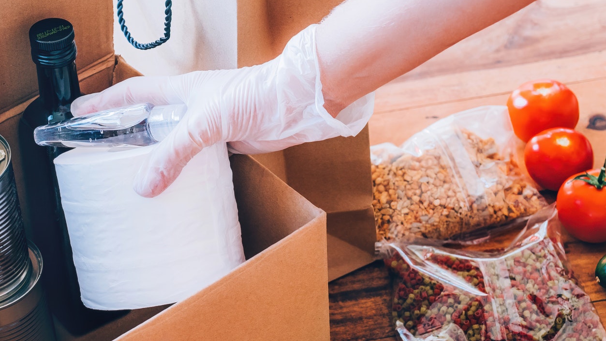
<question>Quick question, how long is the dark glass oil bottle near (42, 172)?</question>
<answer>About 0.238 m.</answer>
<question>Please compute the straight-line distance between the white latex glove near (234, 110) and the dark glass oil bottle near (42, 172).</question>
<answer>About 0.167 m, straight-line.</answer>
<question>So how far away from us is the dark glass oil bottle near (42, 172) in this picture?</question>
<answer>Close to 0.803 m.</answer>
